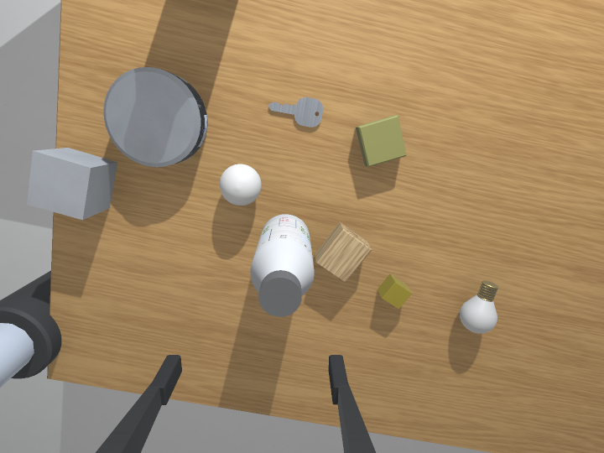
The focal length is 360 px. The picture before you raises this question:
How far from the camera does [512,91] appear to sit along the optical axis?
0.346 m

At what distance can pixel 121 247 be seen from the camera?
0.382 m

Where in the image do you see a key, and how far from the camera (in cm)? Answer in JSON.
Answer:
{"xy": [302, 111], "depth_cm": 34.5}

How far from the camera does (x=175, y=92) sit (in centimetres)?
30.8

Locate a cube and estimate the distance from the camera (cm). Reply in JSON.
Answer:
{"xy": [394, 291], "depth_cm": 37.6}

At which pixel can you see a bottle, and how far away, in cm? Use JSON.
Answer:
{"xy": [283, 265], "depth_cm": 26.4}

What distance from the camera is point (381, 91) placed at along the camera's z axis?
0.344 metres

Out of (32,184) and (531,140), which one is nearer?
(32,184)

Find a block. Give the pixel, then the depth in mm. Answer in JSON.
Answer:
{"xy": [342, 252], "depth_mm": 357}

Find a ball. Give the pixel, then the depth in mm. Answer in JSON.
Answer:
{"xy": [240, 184], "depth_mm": 326}

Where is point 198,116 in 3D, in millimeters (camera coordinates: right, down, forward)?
(-91, -97, 316)

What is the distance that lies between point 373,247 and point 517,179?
6.36 inches

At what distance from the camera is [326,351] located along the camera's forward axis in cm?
42.0

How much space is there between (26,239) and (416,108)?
4.076ft

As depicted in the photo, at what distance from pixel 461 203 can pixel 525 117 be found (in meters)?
0.101

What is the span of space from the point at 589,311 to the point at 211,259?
43.3 cm

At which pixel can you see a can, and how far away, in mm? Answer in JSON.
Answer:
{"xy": [154, 117], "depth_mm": 313}

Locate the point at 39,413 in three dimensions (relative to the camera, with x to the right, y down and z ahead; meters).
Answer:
(-0.942, 0.671, 1.288)

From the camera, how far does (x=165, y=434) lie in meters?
1.323

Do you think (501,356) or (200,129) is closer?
(200,129)

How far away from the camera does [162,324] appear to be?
40.7cm

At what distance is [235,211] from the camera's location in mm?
373
